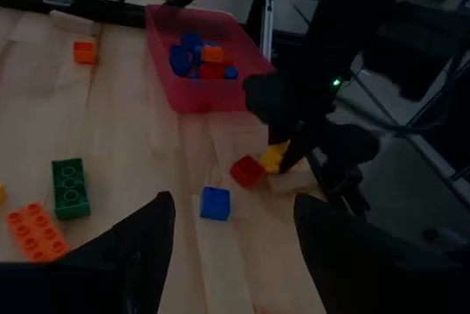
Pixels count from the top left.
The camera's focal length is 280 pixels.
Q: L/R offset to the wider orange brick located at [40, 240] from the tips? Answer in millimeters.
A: 166 millimeters to the left
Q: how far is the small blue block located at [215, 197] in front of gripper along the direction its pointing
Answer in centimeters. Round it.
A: 20 centimeters
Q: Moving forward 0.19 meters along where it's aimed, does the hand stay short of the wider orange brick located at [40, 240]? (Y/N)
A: N
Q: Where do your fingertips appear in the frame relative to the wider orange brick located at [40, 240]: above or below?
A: above
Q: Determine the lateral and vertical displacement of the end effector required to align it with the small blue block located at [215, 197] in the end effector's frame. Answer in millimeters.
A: 8 millimeters to the left and 98 millimeters down
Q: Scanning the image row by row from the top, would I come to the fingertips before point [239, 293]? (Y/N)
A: Y
